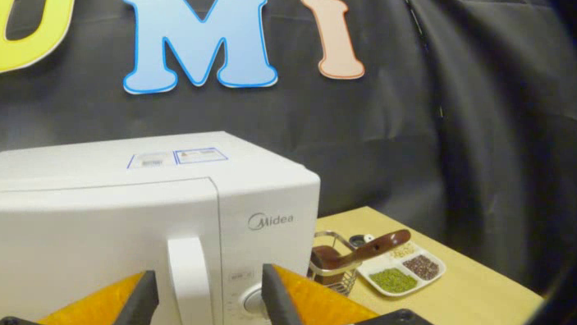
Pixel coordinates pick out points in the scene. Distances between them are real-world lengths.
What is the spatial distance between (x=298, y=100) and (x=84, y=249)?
0.599 meters

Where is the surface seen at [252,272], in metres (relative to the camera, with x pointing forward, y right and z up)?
(0.183, -0.022, -0.094)

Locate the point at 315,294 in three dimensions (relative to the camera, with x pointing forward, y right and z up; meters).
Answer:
(0.116, 0.019, -0.073)

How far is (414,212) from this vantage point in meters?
0.861

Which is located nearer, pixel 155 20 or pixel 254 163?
pixel 254 163

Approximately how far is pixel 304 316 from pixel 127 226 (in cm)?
11.6

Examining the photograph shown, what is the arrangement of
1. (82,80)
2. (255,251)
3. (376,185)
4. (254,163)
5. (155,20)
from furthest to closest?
1. (376,185)
2. (155,20)
3. (82,80)
4. (254,163)
5. (255,251)

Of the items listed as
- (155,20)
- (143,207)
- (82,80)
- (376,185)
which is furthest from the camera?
(376,185)

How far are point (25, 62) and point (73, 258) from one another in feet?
1.745

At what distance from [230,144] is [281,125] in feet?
1.132

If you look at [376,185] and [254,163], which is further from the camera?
[376,185]

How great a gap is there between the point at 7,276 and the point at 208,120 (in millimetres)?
506

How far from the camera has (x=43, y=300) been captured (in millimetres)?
110

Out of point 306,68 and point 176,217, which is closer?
point 176,217

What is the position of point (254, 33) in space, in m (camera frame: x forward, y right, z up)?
(0.575, -0.063, 0.360)

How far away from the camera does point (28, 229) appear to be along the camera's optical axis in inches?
3.86

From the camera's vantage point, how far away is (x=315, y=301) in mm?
109

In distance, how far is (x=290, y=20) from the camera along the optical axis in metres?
0.629

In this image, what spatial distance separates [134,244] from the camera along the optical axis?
0.137 metres

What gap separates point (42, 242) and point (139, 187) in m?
0.084

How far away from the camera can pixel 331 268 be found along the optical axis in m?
0.305

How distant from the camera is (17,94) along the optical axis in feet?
1.001

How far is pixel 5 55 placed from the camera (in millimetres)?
259
